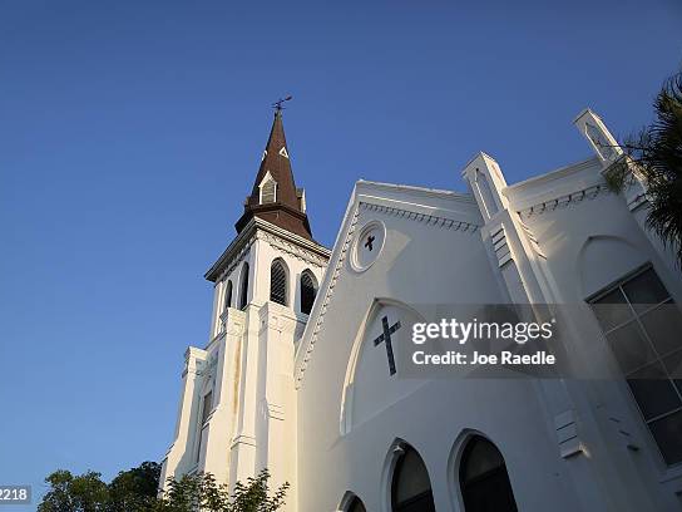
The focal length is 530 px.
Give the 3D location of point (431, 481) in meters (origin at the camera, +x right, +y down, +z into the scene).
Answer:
(1.74, 4.32, 10.18)

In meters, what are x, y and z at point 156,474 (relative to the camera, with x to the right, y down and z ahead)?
(-9.73, 11.50, 27.49)

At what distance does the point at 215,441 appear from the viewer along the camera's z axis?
1507 centimetres

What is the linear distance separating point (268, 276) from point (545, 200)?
41.3ft

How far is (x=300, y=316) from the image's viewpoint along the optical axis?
1869cm

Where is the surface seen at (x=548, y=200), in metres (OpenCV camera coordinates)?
(4.06, -1.09, 10.42)

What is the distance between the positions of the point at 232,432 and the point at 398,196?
27.7 feet

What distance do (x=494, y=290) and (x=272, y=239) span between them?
13521 mm

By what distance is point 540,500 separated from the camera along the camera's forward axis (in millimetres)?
8241

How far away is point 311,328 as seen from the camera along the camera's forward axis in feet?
52.9

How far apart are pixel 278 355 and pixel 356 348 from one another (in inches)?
146

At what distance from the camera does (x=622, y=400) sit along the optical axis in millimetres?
8121

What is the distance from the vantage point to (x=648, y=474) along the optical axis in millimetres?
7382

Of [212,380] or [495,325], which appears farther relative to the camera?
[212,380]

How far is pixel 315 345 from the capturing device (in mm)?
15806

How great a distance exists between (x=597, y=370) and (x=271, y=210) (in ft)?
64.3

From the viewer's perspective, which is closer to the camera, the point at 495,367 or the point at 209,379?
the point at 495,367

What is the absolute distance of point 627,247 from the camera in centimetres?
895

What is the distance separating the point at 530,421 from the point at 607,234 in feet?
11.4

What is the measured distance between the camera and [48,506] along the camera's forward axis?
62.4ft

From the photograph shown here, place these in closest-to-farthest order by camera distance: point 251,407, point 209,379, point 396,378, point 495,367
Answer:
point 495,367 → point 396,378 → point 251,407 → point 209,379

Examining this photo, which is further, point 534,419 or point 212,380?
point 212,380

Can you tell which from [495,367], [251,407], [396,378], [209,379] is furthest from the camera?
[209,379]
